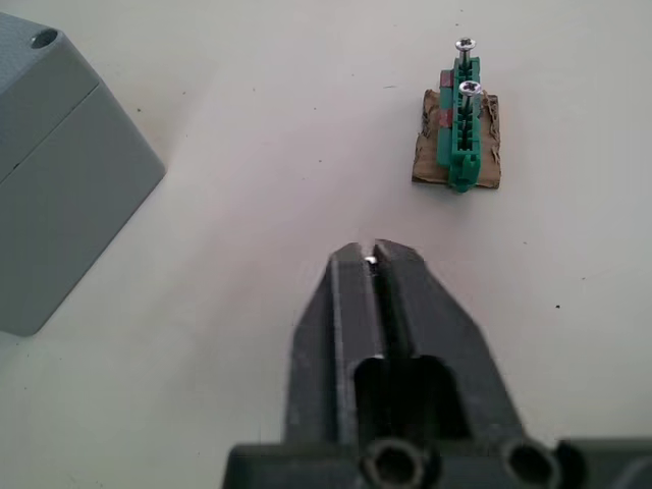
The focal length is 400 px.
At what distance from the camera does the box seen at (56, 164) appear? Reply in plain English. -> Seen from the camera, the box seen at (56, 164) lies at a depth of 11.0 cm.
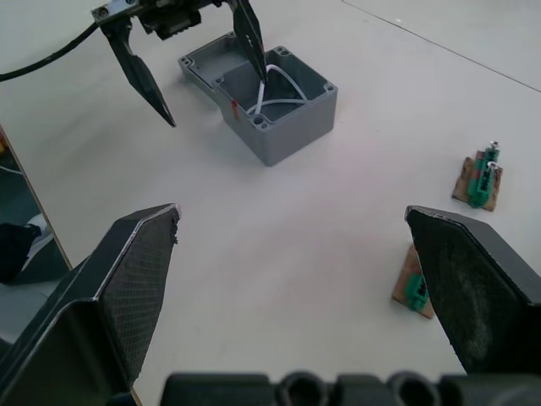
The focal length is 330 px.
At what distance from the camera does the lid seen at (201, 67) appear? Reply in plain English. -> Seen from the camera, the lid seen at (201, 67) lies at a depth of 34.6 cm.
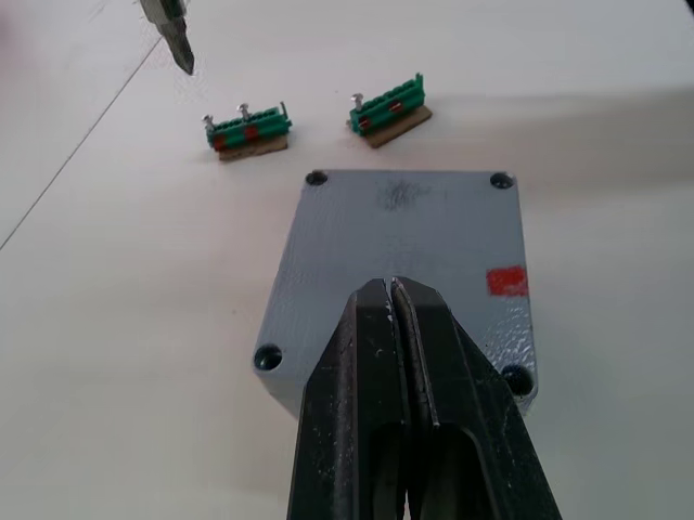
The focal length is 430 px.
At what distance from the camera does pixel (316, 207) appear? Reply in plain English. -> Seen from the camera, pixel (316, 207) lies at a depth of 14.0 cm.
